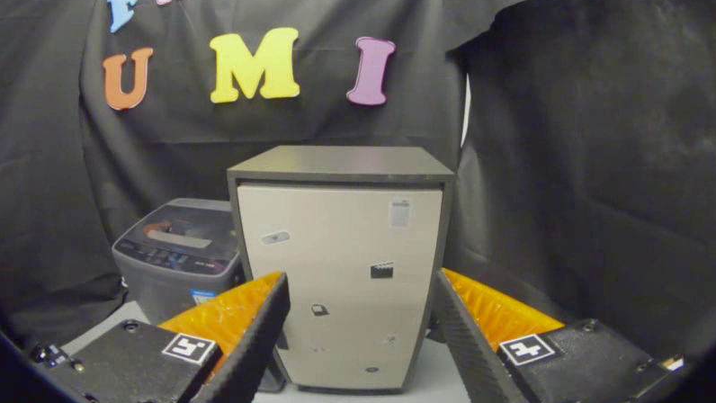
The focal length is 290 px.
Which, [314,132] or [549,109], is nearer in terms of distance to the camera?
[549,109]

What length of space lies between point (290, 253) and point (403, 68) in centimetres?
86.5

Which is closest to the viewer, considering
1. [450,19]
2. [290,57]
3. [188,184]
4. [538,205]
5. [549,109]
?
[549,109]

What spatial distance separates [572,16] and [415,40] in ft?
2.252

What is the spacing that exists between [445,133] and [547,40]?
583mm

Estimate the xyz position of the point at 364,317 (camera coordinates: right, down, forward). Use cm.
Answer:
(1.2, 28.6, 57.4)

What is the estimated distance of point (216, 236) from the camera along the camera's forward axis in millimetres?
698

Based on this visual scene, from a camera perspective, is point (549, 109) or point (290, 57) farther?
point (290, 57)

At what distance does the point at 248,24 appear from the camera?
0.838 metres

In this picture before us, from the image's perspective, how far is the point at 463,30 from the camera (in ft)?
2.320

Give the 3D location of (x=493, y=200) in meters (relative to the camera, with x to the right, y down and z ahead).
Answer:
(0.444, 0.006, 0.884)

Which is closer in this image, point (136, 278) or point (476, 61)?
point (136, 278)

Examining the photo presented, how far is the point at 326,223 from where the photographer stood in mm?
487

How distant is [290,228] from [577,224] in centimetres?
59.1

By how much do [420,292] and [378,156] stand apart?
337mm

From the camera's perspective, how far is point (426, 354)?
0.902 metres

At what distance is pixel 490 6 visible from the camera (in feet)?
1.704

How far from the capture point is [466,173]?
101.6 cm

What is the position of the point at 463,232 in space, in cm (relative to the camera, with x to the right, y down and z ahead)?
(40.0, 14.5, 105.6)

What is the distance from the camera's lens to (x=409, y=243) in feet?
1.639

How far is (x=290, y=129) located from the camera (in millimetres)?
1041

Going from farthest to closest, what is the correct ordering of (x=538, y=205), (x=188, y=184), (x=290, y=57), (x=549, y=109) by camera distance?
(x=188, y=184) → (x=290, y=57) → (x=538, y=205) → (x=549, y=109)

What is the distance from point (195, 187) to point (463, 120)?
113.4 cm
